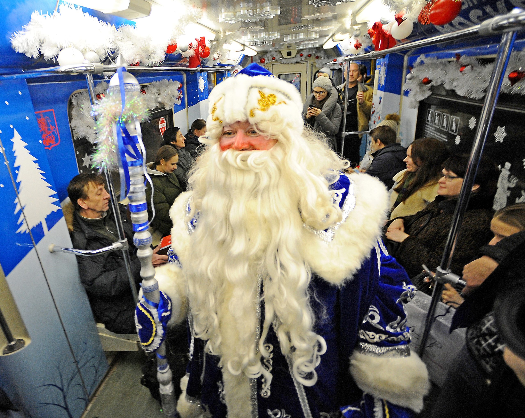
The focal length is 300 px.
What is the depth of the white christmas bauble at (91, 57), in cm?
213.9
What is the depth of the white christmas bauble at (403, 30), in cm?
292.8
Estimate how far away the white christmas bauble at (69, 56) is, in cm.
188.6
